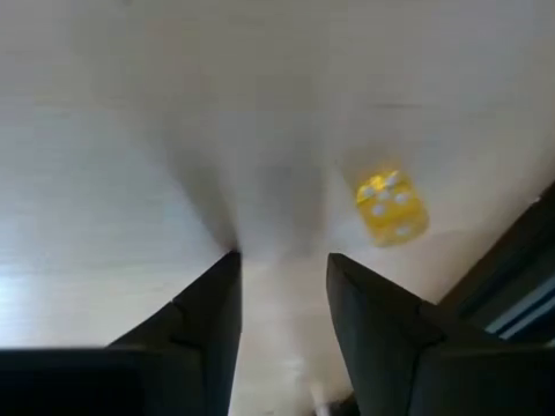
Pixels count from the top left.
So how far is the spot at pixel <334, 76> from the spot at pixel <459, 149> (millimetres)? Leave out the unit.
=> 43
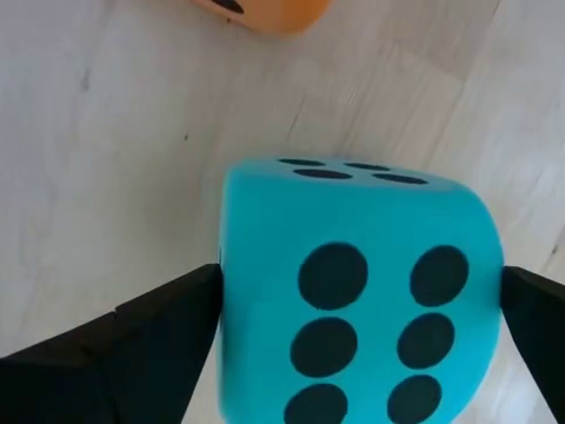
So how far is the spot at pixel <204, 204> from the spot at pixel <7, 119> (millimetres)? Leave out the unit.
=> 78
